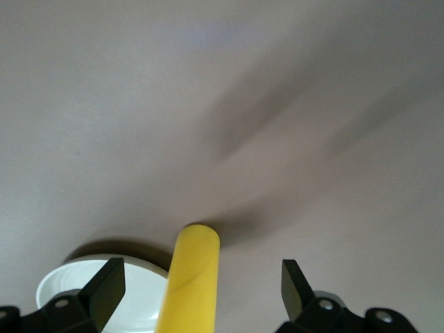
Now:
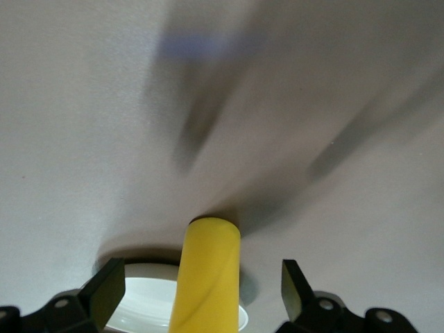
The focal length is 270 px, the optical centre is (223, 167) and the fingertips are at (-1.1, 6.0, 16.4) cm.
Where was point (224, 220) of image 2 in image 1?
[213, 230]
